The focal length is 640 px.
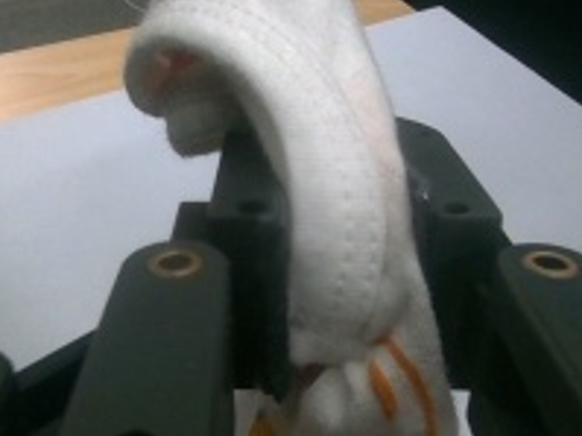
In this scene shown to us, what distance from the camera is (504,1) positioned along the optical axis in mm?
1208

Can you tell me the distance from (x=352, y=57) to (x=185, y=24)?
0.091 feet

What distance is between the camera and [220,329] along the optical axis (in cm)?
6.7

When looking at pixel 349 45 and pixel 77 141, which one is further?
pixel 77 141

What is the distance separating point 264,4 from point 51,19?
71.35 inches

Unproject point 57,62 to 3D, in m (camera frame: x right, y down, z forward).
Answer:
(-0.189, -0.125, 0.508)

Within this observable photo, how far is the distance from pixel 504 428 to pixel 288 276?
0.035 m

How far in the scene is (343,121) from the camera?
9.3 cm

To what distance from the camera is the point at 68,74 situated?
503 millimetres

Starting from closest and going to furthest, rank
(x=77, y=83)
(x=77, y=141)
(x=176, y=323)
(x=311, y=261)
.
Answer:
(x=176, y=323) < (x=311, y=261) < (x=77, y=141) < (x=77, y=83)

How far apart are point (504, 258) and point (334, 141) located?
2.8 cm

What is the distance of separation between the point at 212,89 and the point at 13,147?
1.120ft

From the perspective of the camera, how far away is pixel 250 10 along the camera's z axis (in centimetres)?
9.8

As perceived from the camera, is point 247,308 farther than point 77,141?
No

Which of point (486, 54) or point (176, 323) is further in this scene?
point (486, 54)

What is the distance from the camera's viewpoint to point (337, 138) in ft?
0.301

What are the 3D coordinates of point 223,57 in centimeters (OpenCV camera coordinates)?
(-1.0, -2.4, 9.5)

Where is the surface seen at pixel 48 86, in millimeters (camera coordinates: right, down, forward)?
(-187, -101, 486)

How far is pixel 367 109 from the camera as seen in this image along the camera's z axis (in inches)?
4.00

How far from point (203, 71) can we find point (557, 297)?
6.3cm

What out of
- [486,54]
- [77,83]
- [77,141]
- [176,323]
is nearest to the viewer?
[176,323]

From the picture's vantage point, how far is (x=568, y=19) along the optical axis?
1103 millimetres

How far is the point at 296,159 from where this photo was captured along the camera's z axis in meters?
0.091
